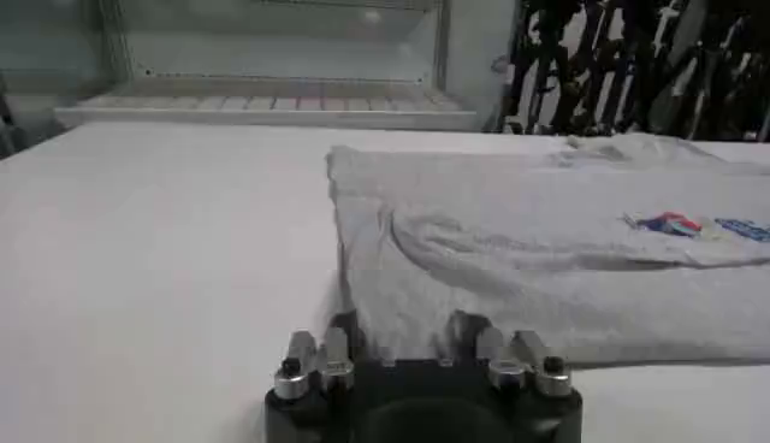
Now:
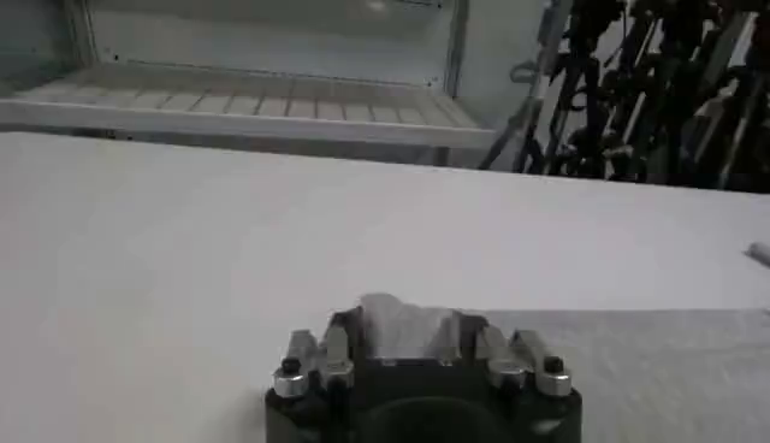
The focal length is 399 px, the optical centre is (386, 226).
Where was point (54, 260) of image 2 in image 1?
[166, 182]
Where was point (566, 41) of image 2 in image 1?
[536, 33]
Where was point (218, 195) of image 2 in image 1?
[261, 149]
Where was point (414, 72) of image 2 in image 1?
[406, 71]
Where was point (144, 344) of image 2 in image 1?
[235, 214]
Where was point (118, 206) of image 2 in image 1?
[194, 156]
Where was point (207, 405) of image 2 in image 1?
[278, 234]
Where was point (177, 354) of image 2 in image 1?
[255, 217]
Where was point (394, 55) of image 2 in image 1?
[387, 57]
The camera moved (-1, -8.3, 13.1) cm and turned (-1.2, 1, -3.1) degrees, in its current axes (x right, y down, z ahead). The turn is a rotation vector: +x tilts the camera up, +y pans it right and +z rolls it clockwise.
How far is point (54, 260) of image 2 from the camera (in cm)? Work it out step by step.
Same point in image 1: (166, 182)
Lens distortion: small
With the camera's turn undone = (166, 182) rotated by (1.2, -1, 3.1) degrees = (159, 161)
Parallax in x = 159 - 54 = 105 px
Pixels from centre = 159 - 386 = -227 px
Depth = (focal length × move right - pixels from centre × move ahead) / parallax = (399 × (-1) - (-227) × 13.1) / 105 = (-399 - (-2973.7)) / 105 = 2574.7 / 105 = 24.5 cm
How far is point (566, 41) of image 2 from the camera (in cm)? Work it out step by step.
Same point in image 1: (536, 33)
Lens distortion: small
With the camera's turn undone = (536, 33) rotated by (1.2, -1, 3.1) degrees = (540, 32)
Parallax in x = 540 - 566 = -26 px
Pixels from centre = 540 - 386 = 154 px
Depth = (focal length × move right - pixels from centre × move ahead) / parallax = (399 × (-1) - 154 × 13.1) / (-26) = (-399 - 2017.4) / (-26) = -2416.4 / (-26) = 92.9 cm
